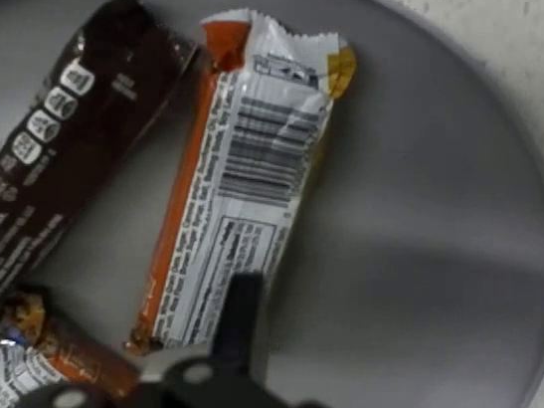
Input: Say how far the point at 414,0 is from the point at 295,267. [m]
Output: 0.102 m
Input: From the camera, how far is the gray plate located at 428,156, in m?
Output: 0.247 m
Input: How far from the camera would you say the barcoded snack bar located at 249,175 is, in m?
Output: 0.221 m
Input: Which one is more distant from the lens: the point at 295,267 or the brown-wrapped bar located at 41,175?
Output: the point at 295,267
